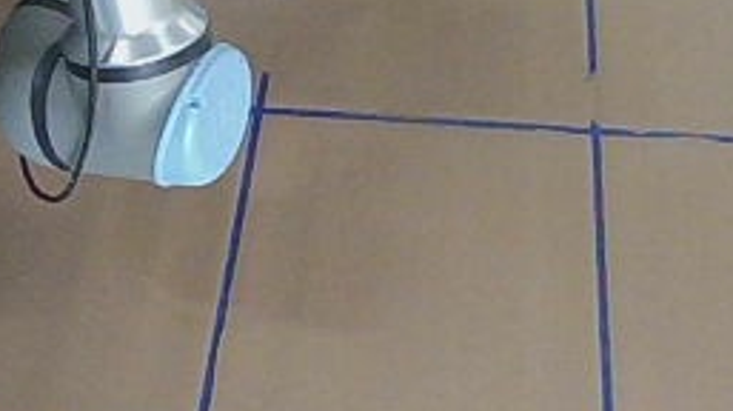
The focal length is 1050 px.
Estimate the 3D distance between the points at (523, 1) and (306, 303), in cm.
50.2
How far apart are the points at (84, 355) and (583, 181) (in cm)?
57.3
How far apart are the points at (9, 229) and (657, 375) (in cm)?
71.2
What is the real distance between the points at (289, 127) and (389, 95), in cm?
12.6
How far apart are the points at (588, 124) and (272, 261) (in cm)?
40.8
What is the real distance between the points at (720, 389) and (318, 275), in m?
0.430
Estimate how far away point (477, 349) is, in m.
1.078
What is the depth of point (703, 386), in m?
1.056
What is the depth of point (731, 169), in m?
1.203
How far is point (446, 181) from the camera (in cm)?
119.6
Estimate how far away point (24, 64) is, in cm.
85.6
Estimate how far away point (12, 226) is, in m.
1.160
